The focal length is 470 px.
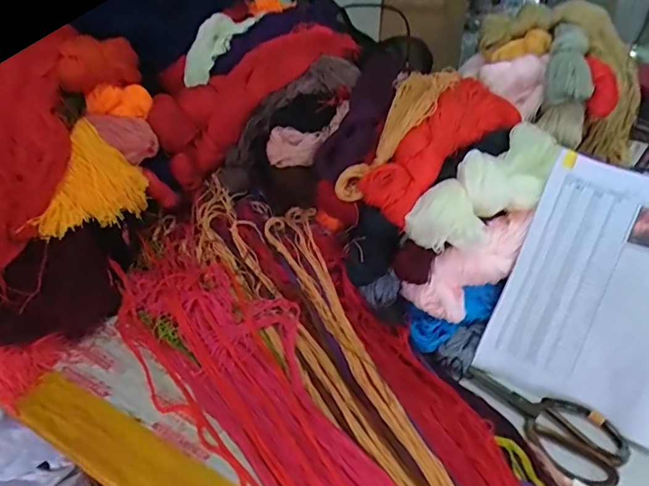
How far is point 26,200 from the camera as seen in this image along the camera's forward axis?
2.060 ft

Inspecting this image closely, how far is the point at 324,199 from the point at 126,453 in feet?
1.271

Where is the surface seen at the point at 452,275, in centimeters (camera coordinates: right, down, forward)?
(15.9, 4.0, 58.7)

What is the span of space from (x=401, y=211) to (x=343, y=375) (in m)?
0.210

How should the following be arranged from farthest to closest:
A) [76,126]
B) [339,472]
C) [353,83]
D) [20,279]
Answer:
[353,83] → [76,126] → [20,279] → [339,472]

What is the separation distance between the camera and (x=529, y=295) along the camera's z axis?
0.598 m

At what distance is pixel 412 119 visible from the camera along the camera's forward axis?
636 millimetres

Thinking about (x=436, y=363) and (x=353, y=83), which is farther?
(x=353, y=83)

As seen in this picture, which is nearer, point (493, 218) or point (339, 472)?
point (339, 472)

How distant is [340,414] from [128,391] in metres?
0.266

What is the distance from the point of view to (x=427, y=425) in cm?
50.7

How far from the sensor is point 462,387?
0.591 metres

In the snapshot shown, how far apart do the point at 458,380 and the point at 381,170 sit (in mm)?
282

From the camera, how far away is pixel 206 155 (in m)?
0.770

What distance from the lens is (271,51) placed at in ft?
2.338

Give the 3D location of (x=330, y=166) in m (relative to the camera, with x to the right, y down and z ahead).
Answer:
(0.009, -0.100, 0.623)

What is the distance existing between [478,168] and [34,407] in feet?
1.983

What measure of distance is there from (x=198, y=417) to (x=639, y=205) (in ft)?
1.915

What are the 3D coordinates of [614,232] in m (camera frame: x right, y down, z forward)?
(0.354, -0.012, 0.577)

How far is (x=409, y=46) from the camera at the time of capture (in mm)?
1001

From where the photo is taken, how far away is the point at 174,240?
2.370ft

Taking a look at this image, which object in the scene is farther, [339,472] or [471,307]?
[471,307]

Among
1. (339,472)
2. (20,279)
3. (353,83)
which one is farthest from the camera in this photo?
(353,83)
